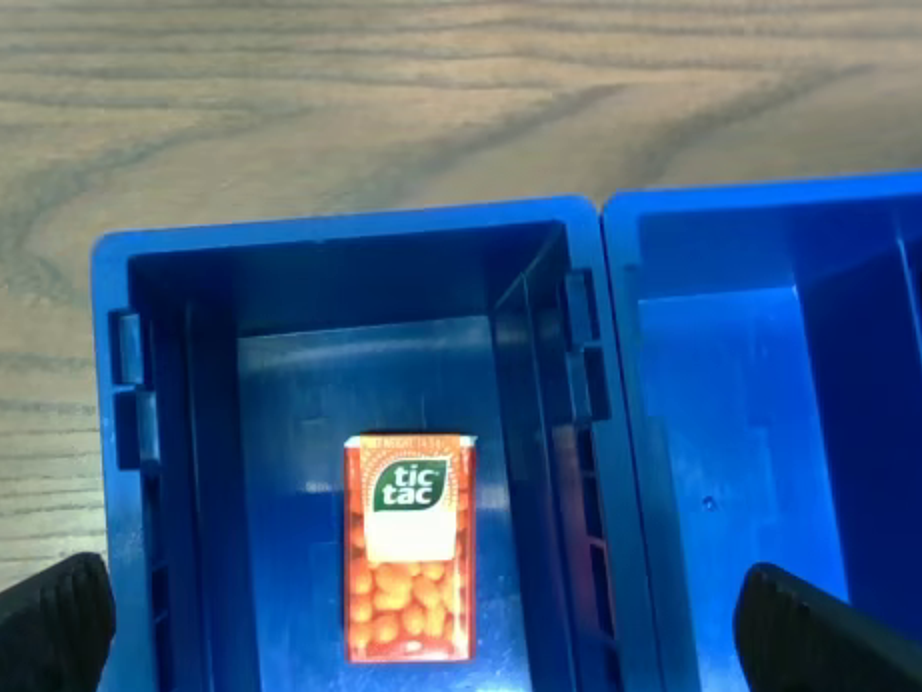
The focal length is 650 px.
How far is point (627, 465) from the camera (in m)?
0.123
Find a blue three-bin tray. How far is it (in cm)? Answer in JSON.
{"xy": [741, 367], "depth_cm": 20.8}
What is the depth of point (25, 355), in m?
0.204
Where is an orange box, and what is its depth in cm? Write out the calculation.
Location: (409, 471)
Endpoints: (409, 434), (409, 660)
Apparent size = 660 - 434 = 226 px
Real size: about 5.3 cm
Distance = focal length * real size / apparent size = 650 * 5.3 / 226 = 15.2 cm
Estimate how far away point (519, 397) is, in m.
0.179
